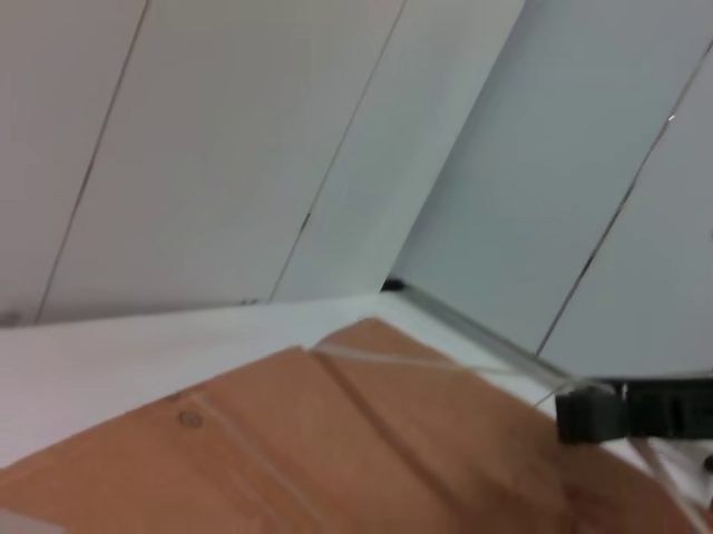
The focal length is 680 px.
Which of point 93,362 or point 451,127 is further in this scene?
point 451,127

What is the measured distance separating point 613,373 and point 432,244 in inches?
16.16

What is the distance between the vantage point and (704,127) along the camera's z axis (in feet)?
3.591

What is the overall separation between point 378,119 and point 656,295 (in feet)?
1.832

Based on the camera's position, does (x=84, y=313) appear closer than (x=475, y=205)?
Yes

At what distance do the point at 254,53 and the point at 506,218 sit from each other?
66.8cm

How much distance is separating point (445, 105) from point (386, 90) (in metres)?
0.204

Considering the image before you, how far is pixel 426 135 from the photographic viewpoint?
1.181 meters

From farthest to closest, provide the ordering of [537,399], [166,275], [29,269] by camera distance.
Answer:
[537,399] → [166,275] → [29,269]

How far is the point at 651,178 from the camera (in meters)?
1.141

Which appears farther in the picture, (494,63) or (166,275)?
(494,63)

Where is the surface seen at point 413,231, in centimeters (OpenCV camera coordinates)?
(13.3, -7.8, 138.5)

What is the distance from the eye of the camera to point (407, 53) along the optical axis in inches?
39.56

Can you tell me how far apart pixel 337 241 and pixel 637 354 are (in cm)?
55.3

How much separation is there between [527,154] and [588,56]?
0.626 feet

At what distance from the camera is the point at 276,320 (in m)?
1.034

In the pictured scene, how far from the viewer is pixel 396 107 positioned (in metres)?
1.057

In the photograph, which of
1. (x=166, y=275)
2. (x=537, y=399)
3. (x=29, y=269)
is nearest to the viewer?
(x=29, y=269)

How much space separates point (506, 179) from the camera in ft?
4.168

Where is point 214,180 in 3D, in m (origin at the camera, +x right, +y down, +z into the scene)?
(-0.164, -0.109, 0.828)

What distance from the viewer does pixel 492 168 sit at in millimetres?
1283

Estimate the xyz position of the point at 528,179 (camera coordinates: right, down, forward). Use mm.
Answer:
(329, -166, 1249)

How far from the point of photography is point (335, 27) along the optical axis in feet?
2.774
